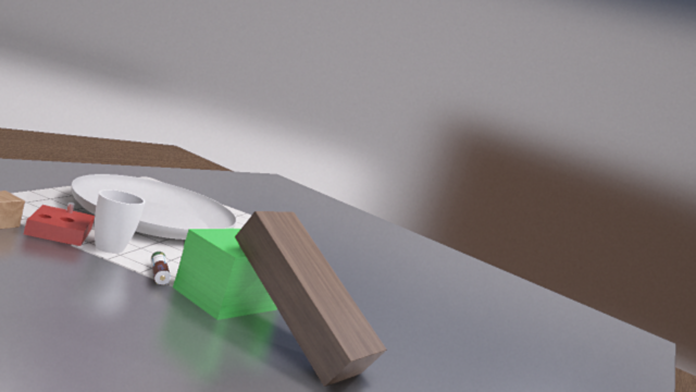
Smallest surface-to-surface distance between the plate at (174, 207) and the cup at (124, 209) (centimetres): 2.8 centimeters
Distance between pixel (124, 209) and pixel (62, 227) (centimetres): 8.8 centimeters
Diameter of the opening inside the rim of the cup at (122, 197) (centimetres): 5.8 centimeters
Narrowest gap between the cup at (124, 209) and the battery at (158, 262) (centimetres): 3.9 centimeters
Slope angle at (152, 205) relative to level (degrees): 2 degrees
